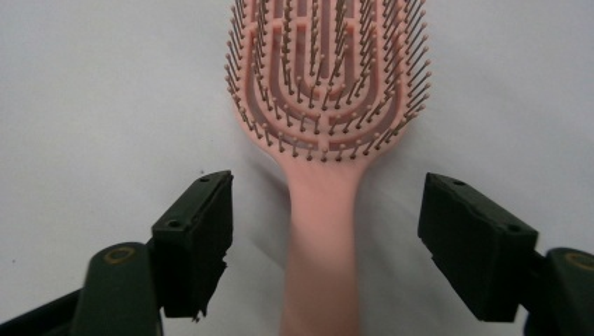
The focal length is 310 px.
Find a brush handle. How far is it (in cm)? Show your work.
Pixel: (320, 307)
Edge pixels: (289, 253), (355, 253)
Span in pixels = 355 - 289 = 66 px
Actual span ≈ 2.0 cm
Distance from the camera = focal length × actual span / span in pixels = 310 × 2.0 / 66 = 9.4 cm
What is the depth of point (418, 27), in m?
0.130
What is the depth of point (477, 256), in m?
0.068
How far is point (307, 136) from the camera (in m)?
0.101
